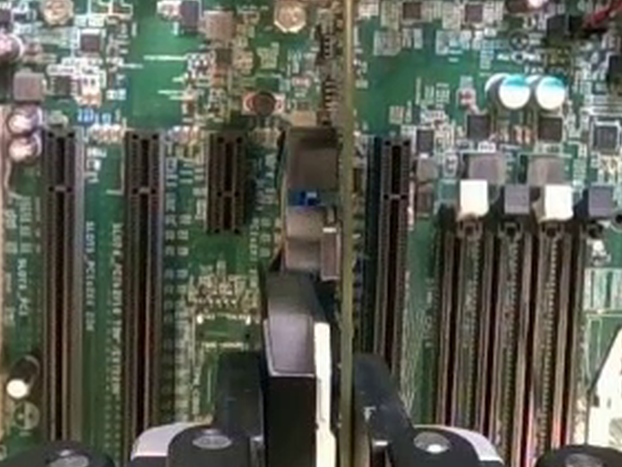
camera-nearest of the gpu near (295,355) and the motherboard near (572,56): the gpu
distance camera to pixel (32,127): 210 millimetres
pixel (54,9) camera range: 210 millimetres
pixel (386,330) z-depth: 228 millimetres
